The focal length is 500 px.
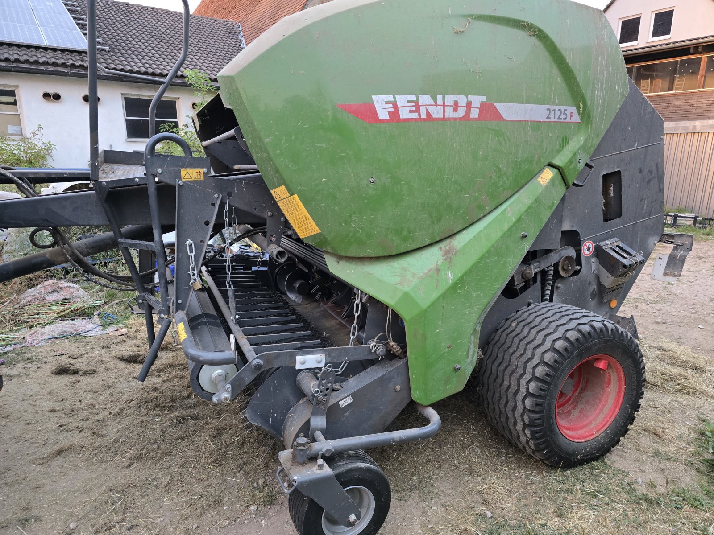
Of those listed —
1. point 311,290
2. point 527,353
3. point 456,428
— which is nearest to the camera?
point 527,353

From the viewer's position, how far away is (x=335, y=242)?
2.29 metres

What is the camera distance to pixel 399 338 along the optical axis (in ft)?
8.25

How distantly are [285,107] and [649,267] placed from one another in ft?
25.2

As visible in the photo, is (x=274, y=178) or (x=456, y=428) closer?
(x=274, y=178)

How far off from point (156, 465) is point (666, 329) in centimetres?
487

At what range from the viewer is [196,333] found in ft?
8.71

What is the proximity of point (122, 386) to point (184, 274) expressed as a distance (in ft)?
6.44

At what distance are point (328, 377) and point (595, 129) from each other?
6.62 ft

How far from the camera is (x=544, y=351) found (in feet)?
8.29

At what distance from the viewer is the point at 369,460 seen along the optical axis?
2236 millimetres

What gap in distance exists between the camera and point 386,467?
2771 mm

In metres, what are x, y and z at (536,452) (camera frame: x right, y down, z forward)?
(0.93, 0.96, 2.60)

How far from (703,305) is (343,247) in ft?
18.1

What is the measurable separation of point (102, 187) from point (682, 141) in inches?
630

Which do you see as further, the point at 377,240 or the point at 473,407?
the point at 473,407

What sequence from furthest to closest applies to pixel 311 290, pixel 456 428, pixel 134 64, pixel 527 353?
1. pixel 134 64
2. pixel 311 290
3. pixel 456 428
4. pixel 527 353

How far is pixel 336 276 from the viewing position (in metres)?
2.41

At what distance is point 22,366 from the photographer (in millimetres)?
4242

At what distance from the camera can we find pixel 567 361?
8.28 ft

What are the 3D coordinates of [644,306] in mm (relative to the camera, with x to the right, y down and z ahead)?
(3373, 458, 5863)

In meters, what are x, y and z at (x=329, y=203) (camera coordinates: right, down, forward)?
(-0.12, -0.28, 2.20)
